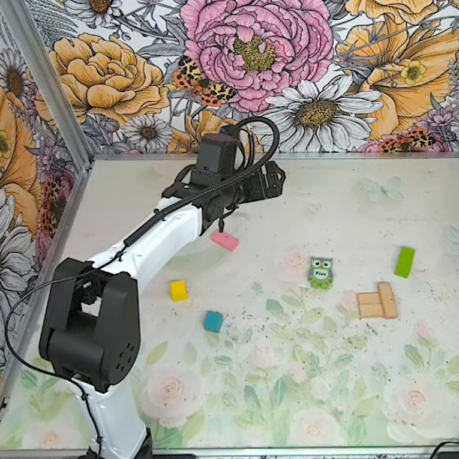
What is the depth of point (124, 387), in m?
0.583
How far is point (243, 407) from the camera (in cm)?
82.7
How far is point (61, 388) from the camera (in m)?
0.851
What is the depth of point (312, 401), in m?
0.841
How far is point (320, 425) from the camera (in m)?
0.816
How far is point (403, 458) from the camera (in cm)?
78.9
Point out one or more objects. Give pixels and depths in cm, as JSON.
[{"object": "yellow small cube", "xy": [179, 288], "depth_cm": 97.0}, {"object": "teal small cube", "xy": [213, 321], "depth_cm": 93.4}, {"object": "green wood block", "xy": [405, 255], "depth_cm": 101.5}, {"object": "green owl number toy", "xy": [320, 273], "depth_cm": 98.6}]
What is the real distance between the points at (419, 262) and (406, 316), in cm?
14.0
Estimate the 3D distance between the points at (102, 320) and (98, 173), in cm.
82.3
